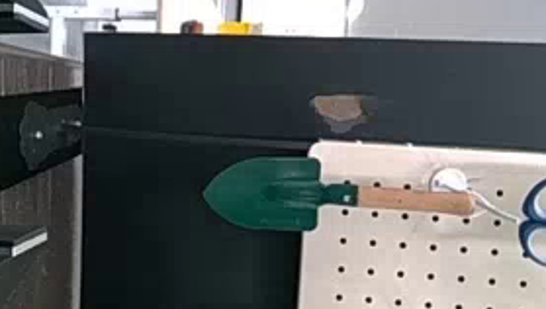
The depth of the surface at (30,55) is 15 inches.
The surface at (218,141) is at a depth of 19 inches.
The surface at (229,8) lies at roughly 261 inches from the camera.
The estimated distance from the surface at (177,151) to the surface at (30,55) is 7 inches.
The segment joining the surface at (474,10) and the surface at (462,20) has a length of 6 inches.
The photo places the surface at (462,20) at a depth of 131 inches.
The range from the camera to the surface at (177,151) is 19 inches.
